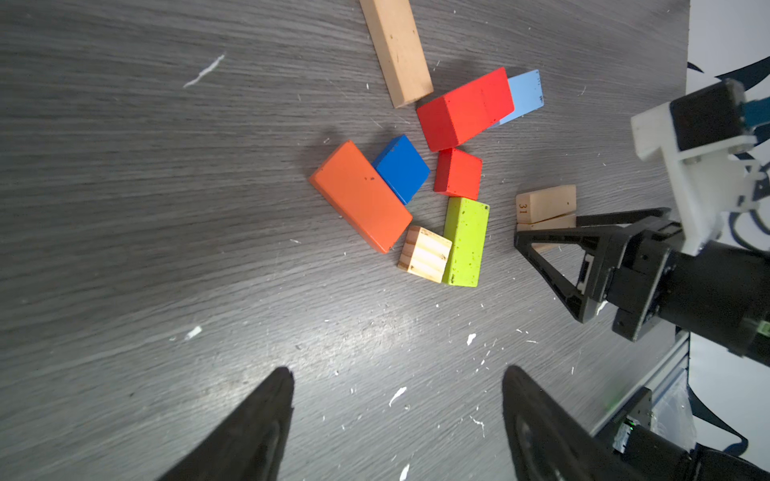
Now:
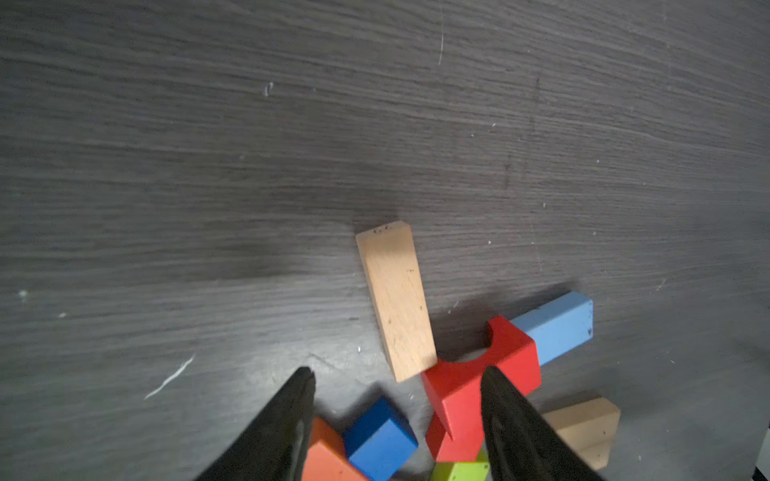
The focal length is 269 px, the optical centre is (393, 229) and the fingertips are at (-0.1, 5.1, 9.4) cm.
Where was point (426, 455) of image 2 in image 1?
[437, 209]
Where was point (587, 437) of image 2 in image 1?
[555, 210]
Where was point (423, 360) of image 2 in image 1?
[422, 85]
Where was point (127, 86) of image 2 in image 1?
out of view
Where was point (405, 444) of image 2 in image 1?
[418, 164]
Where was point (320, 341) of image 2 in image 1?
[333, 68]
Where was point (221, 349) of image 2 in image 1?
[249, 53]
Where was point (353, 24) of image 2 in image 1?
out of view
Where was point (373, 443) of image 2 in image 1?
[393, 156]
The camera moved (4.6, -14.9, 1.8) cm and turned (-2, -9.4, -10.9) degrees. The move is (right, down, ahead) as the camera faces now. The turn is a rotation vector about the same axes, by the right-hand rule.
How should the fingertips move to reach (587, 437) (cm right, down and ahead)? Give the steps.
Same point in image 1: (555, 210)
Lens distortion: small
Corrected for the turn = (555, 210) rotated by (2, 9.4, 10.9) degrees = (624, 237)
Parallax in y = 237 - 437 = -200 px
Pixels from centre = 237 - 229 = 8 px
Depth = (focal length * move down - pixels from centre * move ahead) / parallax = (269 * (-14.9) - 8 * 1.8) / (-200) = (-4008.1 - 14.4) / (-200) = -4022.5 / (-200) = 20.1 cm
Right of the camera: about 14.5 cm
Down from the camera: about 14.6 cm
Offset = (right, down, depth) - fingertips = (14.5, 14.6, 20.1) - (-0.1, 5.1, 9.4) = (14.6, 9.5, 10.7) cm
Between the fingers? no
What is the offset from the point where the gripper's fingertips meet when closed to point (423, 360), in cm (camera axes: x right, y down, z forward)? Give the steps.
Same point in image 1: (422, 85)
Lens distortion: small
Corrected for the turn = (422, 85) rotated by (2, 9.4, 10.9) degrees = (498, 79)
Parallax in y = 79 - 360 = -281 px
Pixels from centre = 79 - 229 = -150 px
Depth = (focal length * move down - pixels from centre * move ahead) / parallax = (269 * (-14.9) - (-150) * 1.8) / (-281) = (-4008.1 - (-270)) / (-281) = -3738.1 / (-281) = 13.3 cm
Right of the camera: about 1.5 cm
Down from the camera: about 6.1 cm
Offset = (right, down, depth) - fingertips = (1.5, 6.1, 13.3) - (-0.1, 5.1, 9.4) = (1.6, 1.0, 3.9) cm
Between the fingers? no
